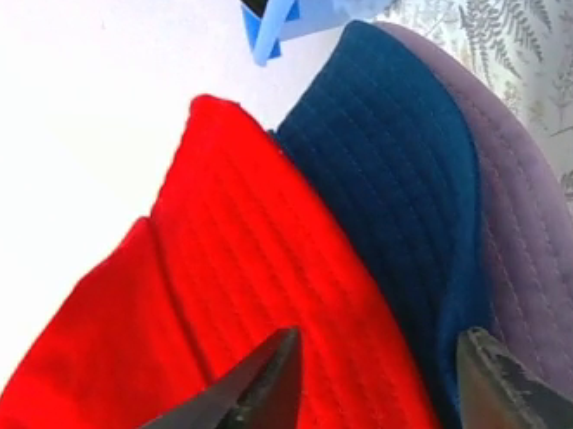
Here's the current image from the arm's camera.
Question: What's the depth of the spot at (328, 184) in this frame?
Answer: 17.3 centimetres.

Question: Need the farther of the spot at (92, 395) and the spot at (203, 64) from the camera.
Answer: The spot at (203, 64).

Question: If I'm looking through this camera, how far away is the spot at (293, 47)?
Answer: 87.8 centimetres.

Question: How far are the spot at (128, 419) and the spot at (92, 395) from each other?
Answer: 1.4 centimetres.

